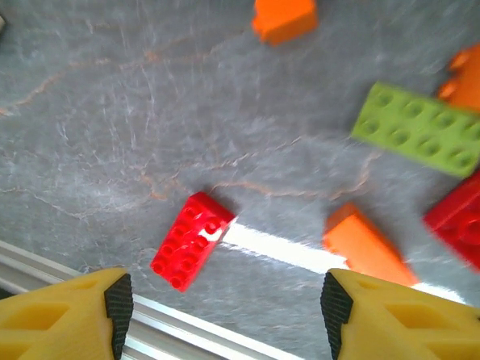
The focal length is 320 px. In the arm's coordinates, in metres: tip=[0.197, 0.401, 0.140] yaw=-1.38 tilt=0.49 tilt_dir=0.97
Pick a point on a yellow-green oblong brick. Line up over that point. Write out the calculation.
Yellow-green oblong brick: pixel (412, 125)
Where the gripper would land: (291, 198)
Gap right in the image ≈ 0.065 m
Gap up in the image ≈ 0.047 m
Image right, in the arm's axes = (cos(yaw), sin(yaw)) = (cos(-1.38), sin(-1.38)) = (0.190, -0.982)
Image up, in the arm's axes = (-sin(yaw), cos(yaw)) = (0.982, 0.190)
Move = gap right × image right + gap up × image up = 0.065 × (0.190, -0.982) + 0.047 × (0.982, 0.190) = (0.059, -0.055) m
New position = tip + move = (0.197, 0.401) + (0.059, -0.055) = (0.256, 0.346) m
Distance to move = √(0.059² + (-0.055)²) = 0.081 m
Lined up before moving (within 0.02 m)? 0.081 ≥ 0.02, so no
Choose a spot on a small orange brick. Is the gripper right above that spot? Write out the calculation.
Small orange brick: pixel (352, 236)
Where the gripper would land: (291, 198)
Gap right in the image ≈ 0.037 m
Gap up in the image ≈ -0.011 m
Image right, in the arm's axes = (cos(yaw), sin(yaw)) = (cos(-1.38), sin(-1.38)) = (0.190, -0.982)
Image up, in the arm's axes = (-sin(yaw), cos(yaw)) = (0.982, 0.190)
Move = gap right × image right + gap up × image up = 0.037 × (0.190, -0.982) + (-0.011) × (0.982, 0.190) = (-0.004, -0.038) m
New position = tip + move = (0.197, 0.401) + (-0.004, -0.038) = (0.193, 0.363) m
Distance to move = √((-0.004)² + (-0.038)²) = 0.038 m
Lined up (within 0.02 m)? 0.038 ≥ 0.02, so no
